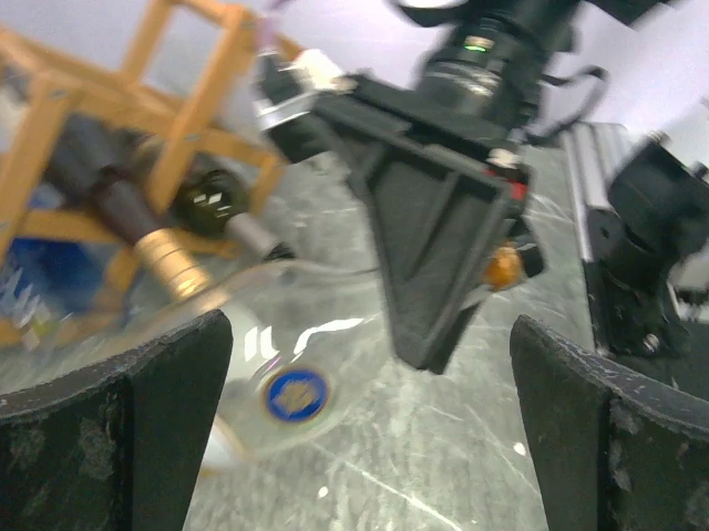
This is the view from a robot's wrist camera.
Question: Given the spot at pixel (587, 157) and the spot at pixel (202, 64), return the one farther from the camera.
Answer: spot at pixel (202, 64)

Question: Guess how far the spot at pixel (336, 341) is from the lens. (in cm)
Answer: 21.6

Question: Tell me how far it is between the spot at pixel (336, 341) and the spot at pixel (647, 77). (in cm)
Answer: 62.6

Question: Need to know the nearer one: the spot at pixel (21, 453) or the spot at pixel (647, 77).
Answer: spot at pixel (21, 453)

Question: At what distance from the camera does the spot at pixel (554, 111) appear, in cm?
Answer: 66.9

Question: distance from camera to the spot at pixel (376, 108), in cm?
Answer: 21.3

Question: Not the pixel distance, the real one: how far is the spot at pixel (554, 111) from the spot at pixel (21, 453), in cm?
Answer: 73.1

